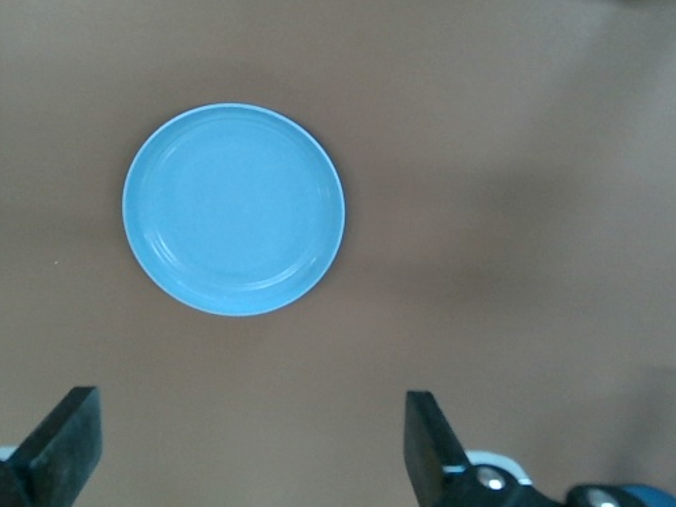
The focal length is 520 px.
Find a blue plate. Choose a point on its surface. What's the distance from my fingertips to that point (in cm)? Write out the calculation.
Where the fingertips would meet: pixel (257, 403), depth ≈ 16.4 cm
Blue plate: pixel (232, 201), depth ≈ 48.5 cm
Forward = object depth − fingertip depth = 48.5 − 16.4 = 32.1 cm
Right of the fingertips ≈ -4.4 cm
Down from the fingertips ≈ -7.1 cm
Straight-line distance = √(forward² + right² + down²) = √(32.1² + (-4.4)² + (-7.1)²) = 33.2 cm
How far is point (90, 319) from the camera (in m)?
0.528
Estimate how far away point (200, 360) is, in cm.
53.9
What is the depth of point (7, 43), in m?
0.449
